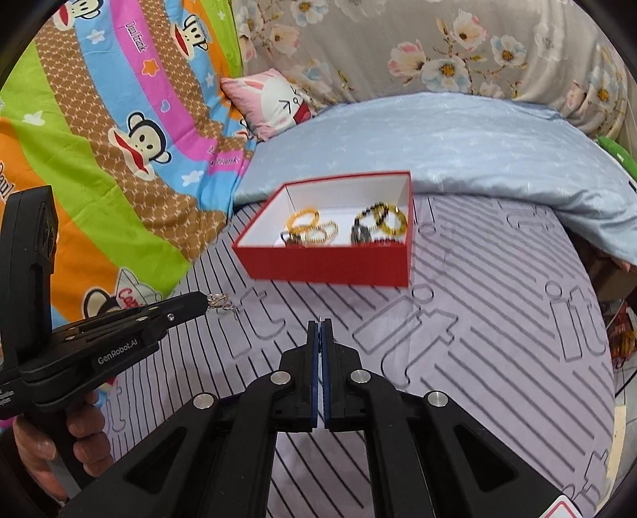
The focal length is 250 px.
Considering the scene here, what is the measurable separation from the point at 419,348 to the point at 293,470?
0.551 ft

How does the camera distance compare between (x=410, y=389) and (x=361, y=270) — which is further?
(x=361, y=270)

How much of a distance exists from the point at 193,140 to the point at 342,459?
835 mm

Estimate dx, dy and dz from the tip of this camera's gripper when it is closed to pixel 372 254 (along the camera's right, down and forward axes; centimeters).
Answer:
(5.4, -5.1, 12.4)

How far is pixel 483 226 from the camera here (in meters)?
0.303

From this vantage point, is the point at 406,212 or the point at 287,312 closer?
the point at 287,312

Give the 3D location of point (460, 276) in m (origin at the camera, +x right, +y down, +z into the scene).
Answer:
(0.167, 0.010, 0.260)

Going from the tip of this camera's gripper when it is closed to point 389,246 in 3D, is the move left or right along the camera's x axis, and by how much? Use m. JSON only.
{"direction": "right", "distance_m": 0.068}

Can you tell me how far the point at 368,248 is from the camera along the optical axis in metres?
0.248

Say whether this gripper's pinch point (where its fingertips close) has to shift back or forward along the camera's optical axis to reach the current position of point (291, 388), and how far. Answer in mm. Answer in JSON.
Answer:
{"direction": "back", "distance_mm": 55}

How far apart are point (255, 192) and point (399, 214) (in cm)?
32.6

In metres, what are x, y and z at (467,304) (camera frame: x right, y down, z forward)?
(0.161, 0.039, 0.233)

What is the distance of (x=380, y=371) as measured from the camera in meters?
0.217

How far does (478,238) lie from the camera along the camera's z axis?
0.291m

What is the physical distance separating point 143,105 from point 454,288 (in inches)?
31.88

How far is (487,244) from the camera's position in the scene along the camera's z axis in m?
0.279

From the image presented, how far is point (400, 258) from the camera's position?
246 millimetres

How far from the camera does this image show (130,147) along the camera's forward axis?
40.7 centimetres

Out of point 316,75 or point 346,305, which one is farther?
point 316,75

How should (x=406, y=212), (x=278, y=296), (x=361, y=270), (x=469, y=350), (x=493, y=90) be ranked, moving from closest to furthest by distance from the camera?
(x=469, y=350) → (x=361, y=270) → (x=278, y=296) → (x=406, y=212) → (x=493, y=90)

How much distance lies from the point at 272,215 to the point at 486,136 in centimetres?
57.9

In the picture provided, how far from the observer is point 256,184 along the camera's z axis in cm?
54.9

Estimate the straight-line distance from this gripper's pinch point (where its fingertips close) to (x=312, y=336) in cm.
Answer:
2.4

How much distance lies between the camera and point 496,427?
13.6 cm

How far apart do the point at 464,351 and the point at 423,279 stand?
0.104 m

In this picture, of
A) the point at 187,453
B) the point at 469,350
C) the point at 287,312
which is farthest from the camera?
the point at 287,312

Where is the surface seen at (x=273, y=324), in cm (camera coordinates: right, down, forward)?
(-5.7, 6.9, 29.4)
